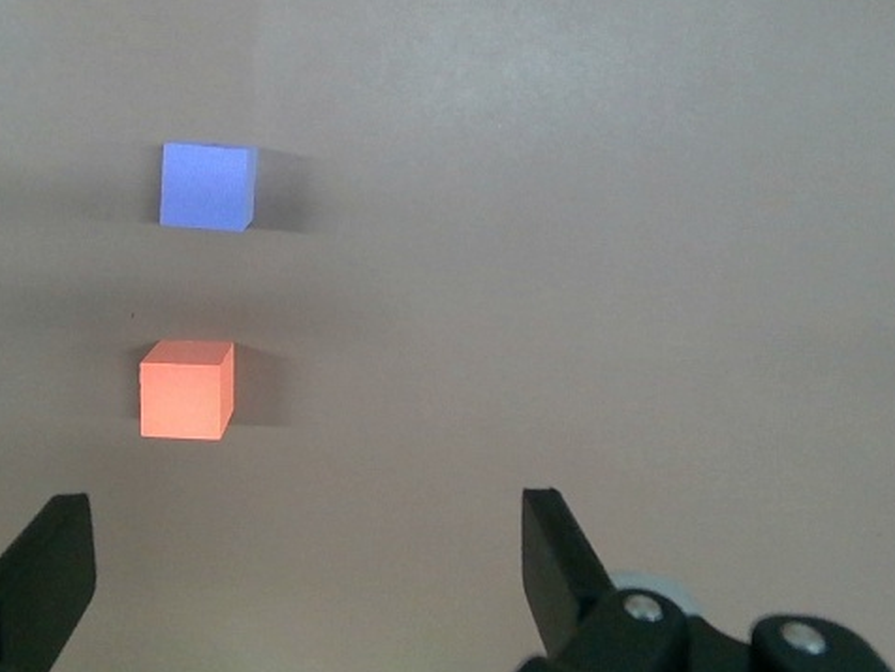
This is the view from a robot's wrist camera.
Expressed in the hand's own frame, the displacement to the blue block seen at [207, 192] is 9.3 centimeters to the left, 5.0 centimeters up and 37.3 centimeters forward.
Relative to my fingers, the orange block seen at [187, 377] is on my left.
The depth of the orange block seen at [187, 377] is 55.5 centimeters.
